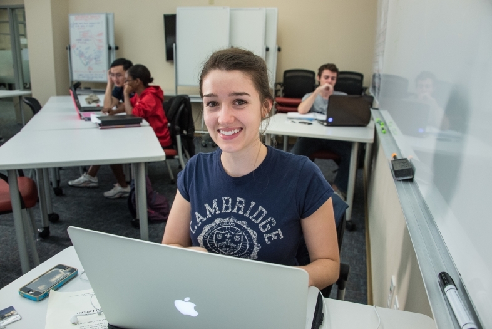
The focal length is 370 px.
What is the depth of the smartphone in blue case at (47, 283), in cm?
93.5
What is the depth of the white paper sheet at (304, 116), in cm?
346.7
